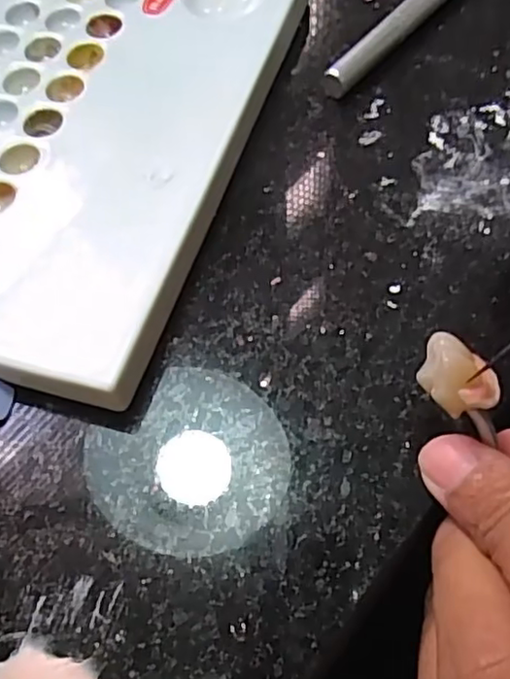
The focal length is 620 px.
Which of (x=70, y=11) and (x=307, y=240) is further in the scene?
(x=70, y=11)

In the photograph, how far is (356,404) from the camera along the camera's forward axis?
13.5 cm

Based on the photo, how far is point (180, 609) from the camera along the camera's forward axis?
0.113 m

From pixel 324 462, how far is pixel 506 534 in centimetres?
3.9

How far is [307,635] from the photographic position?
10.9 cm

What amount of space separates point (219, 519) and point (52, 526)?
1.36 inches

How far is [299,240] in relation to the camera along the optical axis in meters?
0.161

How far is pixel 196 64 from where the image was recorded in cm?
18.8

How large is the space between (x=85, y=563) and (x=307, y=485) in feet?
0.157

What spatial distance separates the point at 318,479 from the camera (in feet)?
0.413

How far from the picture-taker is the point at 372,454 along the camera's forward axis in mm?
129

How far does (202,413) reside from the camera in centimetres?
13.6

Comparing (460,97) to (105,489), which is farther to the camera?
(460,97)

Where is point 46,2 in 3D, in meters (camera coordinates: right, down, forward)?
(-0.064, -0.100, 0.205)

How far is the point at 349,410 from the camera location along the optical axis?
0.441 ft

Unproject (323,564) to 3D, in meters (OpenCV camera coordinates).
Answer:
(0.013, 0.045, 0.116)

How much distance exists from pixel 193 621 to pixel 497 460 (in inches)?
2.55

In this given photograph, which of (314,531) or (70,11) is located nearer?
(314,531)

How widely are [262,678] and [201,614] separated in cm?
1.6

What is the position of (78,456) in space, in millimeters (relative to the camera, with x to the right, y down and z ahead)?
(-39, 26, 132)

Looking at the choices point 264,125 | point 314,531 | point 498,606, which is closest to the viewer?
point 498,606

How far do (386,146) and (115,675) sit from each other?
0.484ft

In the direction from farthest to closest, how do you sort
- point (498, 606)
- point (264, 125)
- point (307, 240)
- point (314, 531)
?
point (264, 125) > point (307, 240) > point (314, 531) > point (498, 606)
